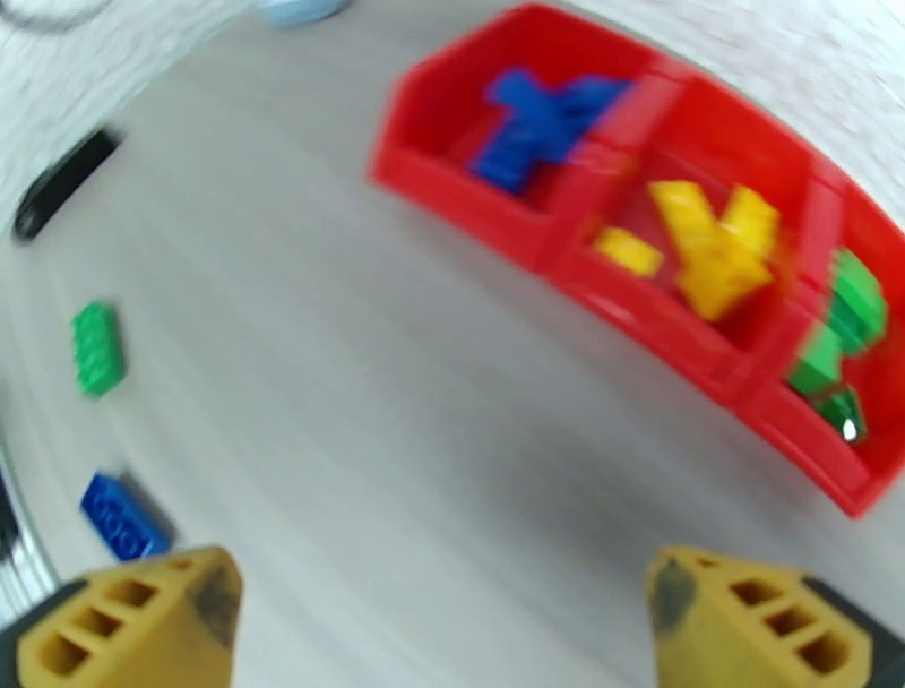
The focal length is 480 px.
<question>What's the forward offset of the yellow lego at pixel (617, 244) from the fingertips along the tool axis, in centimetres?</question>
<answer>18.8 centimetres.</answer>
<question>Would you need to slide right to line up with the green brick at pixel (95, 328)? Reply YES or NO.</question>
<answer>NO.</answer>
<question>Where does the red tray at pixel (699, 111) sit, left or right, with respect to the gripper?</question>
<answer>Right.</answer>
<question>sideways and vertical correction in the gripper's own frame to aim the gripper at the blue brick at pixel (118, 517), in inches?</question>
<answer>Left 7.7 inches and down 3.8 inches.</answer>
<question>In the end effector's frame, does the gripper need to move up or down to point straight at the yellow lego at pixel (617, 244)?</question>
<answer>Up.</answer>
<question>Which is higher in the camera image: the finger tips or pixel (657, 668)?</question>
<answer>The finger tips.</answer>
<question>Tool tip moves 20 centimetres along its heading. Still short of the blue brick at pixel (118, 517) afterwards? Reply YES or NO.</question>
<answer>NO.</answer>
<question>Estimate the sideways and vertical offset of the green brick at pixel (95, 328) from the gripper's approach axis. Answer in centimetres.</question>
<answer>Left 24.7 centimetres and down 2.1 centimetres.</answer>
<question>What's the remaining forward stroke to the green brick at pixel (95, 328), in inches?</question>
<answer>6.9 inches.</answer>
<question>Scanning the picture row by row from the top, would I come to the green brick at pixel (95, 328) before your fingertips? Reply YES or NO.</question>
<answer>YES.</answer>
